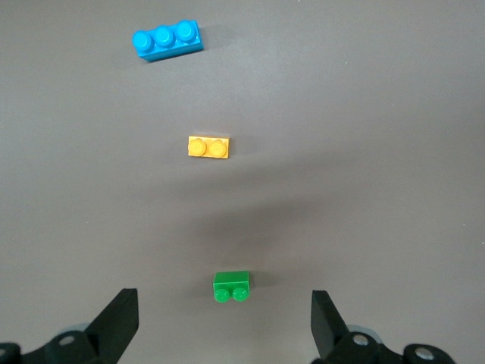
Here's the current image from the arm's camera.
finger-to-yellow block gap ... 32.3 centimetres.
the blue three-stud brick at (x=167, y=39) lateral offset from jaws ... Left: 9.8 centimetres.
the green two-stud brick at (x=231, y=287) fingertip range ... 36.9 centimetres.
end effector advance needed to reach the blue three-stud brick at (x=167, y=39) ... 26.6 centimetres.
